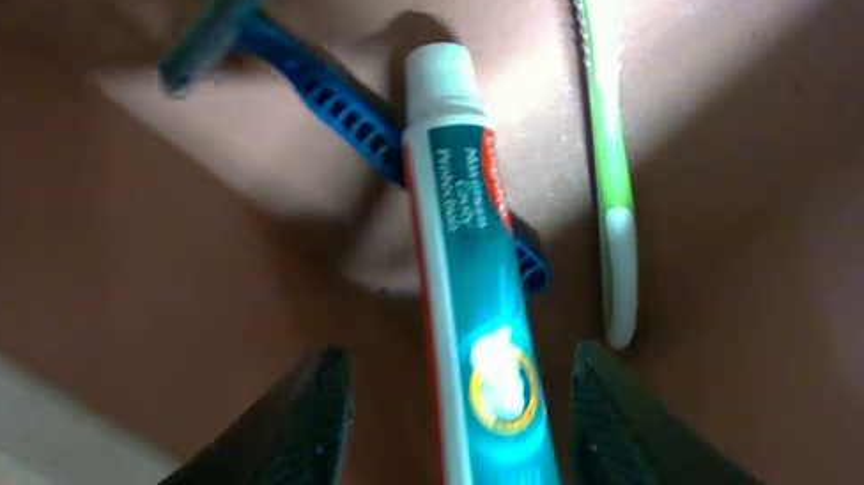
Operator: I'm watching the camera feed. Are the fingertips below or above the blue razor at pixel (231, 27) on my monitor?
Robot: below
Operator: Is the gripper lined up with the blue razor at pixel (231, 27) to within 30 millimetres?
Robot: no
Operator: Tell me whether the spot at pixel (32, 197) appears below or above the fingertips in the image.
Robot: above
